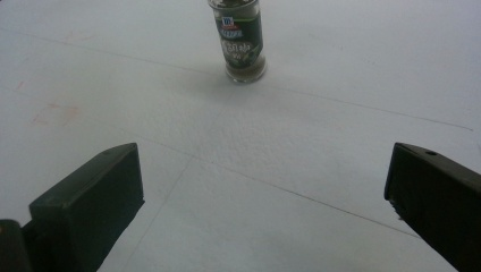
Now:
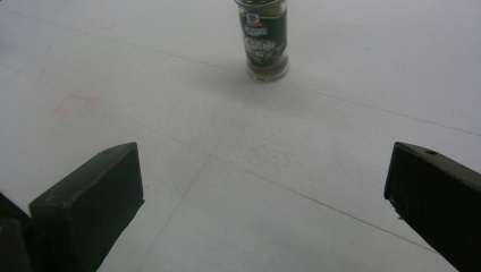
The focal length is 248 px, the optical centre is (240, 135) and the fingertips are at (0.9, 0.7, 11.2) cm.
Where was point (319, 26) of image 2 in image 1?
[294, 29]
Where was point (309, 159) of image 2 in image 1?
[288, 154]
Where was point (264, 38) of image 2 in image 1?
[240, 40]
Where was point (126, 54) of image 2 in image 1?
[107, 63]
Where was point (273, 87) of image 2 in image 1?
[253, 88]
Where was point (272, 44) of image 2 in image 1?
[248, 46]
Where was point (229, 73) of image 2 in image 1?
[209, 76]
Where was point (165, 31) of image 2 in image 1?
[144, 38]
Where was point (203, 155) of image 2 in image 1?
[185, 156]
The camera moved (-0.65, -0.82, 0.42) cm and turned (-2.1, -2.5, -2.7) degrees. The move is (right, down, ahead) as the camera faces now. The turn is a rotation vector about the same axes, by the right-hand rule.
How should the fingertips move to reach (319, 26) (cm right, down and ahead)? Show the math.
In image 1: (294, 29)
Lens distortion: small
Without the rotation = (294, 29) rotated by (2.1, 2.5, 2.7) degrees = (312, 20)
Parallax in x = 312 - 319 = -7 px, too small to triangulate
Depth ~ 26.7 cm
Right of the camera ~ 8.6 cm
Down from the camera ~ -11.9 cm
Offset = (right, down, depth) - fingertips = (8.6, -11.9, 26.7) - (0.9, 0.7, 11.2) = (7.7, -12.6, 15.5) cm
Between the fingers? no
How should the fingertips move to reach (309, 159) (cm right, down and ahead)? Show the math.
In image 1: (288, 154)
Lens distortion: small, but the parallax is too slight for a reliable depth
Depth ~ 18.6 cm
Right of the camera = (x - centre x) * depth / focal length = (309 - 240) * 18.6 / 248 = 5.2 cm
Down from the camera = (y - centre y) * depth / focal length = (159 - 135) * 18.6 / 248 = 1.8 cm
Offset = (right, down, depth) - fingertips = (5.2, 1.8, 18.6) - (0.9, 0.7, 11.2) = (4.3, 1.1, 7.4) cm
Between the fingers? no
